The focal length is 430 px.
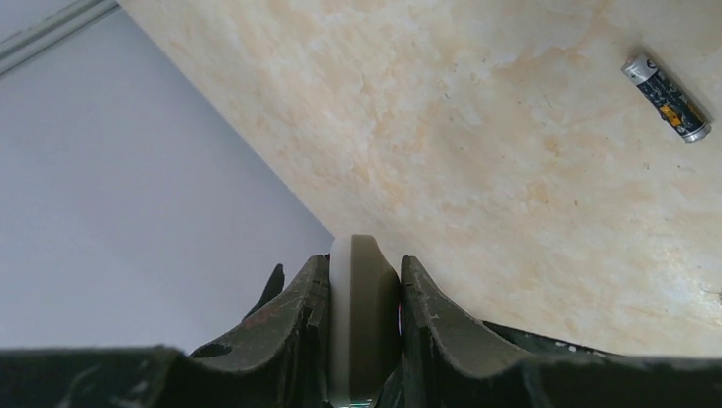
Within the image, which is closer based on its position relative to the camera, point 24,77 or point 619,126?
point 619,126

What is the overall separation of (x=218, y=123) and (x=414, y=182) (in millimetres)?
533

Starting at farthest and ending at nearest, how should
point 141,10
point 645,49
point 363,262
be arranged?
point 141,10 → point 645,49 → point 363,262

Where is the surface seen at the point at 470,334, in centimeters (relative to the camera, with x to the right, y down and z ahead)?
(2.0, 2.4, 7.9)

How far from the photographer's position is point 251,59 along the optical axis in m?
0.471

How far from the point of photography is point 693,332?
261 mm

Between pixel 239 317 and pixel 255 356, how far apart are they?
775 mm

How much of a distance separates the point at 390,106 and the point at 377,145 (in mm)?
68

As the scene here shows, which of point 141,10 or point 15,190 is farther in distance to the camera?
point 15,190

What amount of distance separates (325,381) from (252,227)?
73.1cm

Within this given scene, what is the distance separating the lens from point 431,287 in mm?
107

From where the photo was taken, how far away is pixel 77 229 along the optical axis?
0.720 m

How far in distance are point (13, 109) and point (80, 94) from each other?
9.7 cm

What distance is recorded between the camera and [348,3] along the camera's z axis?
280 millimetres

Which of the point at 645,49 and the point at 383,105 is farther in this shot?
the point at 383,105

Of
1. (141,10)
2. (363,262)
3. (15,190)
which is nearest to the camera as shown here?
(363,262)

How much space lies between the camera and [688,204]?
0.653 feet

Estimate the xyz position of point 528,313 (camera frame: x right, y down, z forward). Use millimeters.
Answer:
(168, 110, 422)

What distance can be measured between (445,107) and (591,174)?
4.00 inches

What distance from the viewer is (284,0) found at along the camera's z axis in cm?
33.5

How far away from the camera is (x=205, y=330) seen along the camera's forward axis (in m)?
0.769

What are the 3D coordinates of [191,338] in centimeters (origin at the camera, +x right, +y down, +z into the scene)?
(-29.6, 23.5, 76.1)

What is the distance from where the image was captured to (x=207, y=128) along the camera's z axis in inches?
31.50
